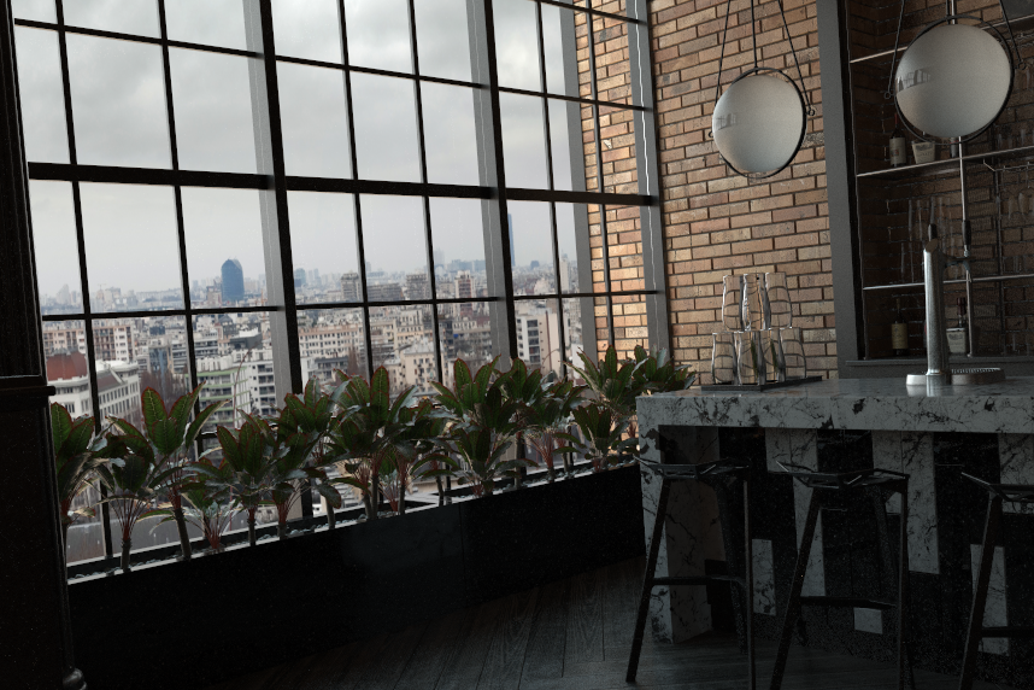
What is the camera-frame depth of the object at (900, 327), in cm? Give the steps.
Edge pixels: (897, 298), (897, 356)
True size across the line of sight ≈ 29.9 cm
Size in pixels = 356 - 298 = 58 px
Focal length ≈ 1070 px
Distance = focal length × true size / size in pixels = 1070 × 29.9 / 58 = 551.6 cm
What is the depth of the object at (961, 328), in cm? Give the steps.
Edge pixels: (958, 298), (963, 355)
True size across the line of sight ≈ 28.4 cm
Size in pixels = √((963 - 958)² + (355 - 298)²) = 57 px
Distance = focal length × true size / size in pixels = 1070 × 28.4 / 57 = 533.1 cm
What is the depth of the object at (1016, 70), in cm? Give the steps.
Edge pixels: (1015, 48), (1015, 97)
True size across the line of sight ≈ 23.2 cm
Size in pixels = 97 - 48 = 49 px
Distance = focal length × true size / size in pixels = 1070 × 23.2 / 49 = 506.6 cm
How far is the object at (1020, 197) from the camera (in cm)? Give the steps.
Edge pixels: (1018, 180), (1015, 217)
True size across the line of sight ≈ 17.8 cm
Size in pixels = √((1018 - 1015)² + (217 - 180)²) = 37 px
Distance = focal length × true size / size in pixels = 1070 × 17.8 / 37 = 514.8 cm
